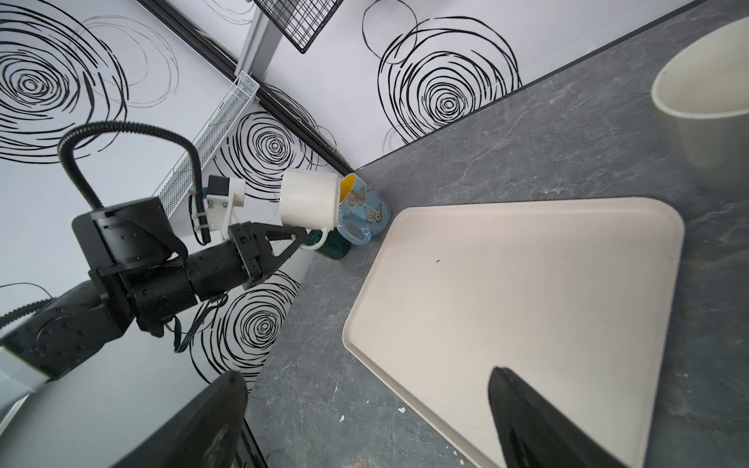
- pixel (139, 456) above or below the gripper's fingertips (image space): Below.
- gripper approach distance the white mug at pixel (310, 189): 0.292 m.
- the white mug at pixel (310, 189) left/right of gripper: Left.
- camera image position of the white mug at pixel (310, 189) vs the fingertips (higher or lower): Higher.
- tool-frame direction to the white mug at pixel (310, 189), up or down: Down.
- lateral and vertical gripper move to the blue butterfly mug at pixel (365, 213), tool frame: 0.004 m right, 0.120 m down.
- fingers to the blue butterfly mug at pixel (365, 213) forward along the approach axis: 0.433 m.
